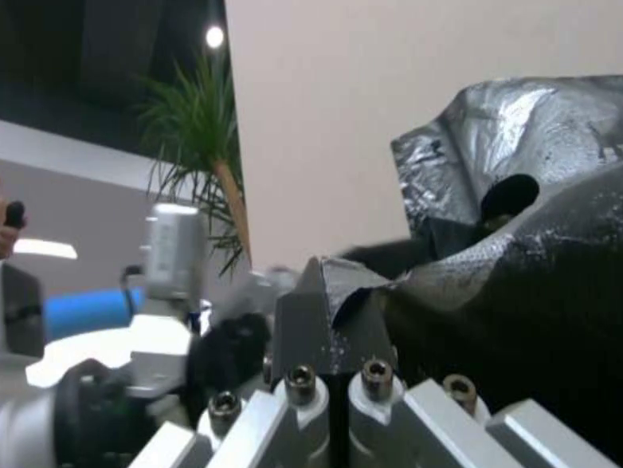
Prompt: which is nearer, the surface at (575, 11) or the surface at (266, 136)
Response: The surface at (575, 11).

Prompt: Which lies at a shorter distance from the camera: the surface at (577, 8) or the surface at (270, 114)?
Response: The surface at (577, 8).

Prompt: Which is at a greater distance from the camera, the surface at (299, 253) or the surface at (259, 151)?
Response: The surface at (259, 151).

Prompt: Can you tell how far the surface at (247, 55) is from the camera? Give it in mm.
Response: 1025 millimeters.

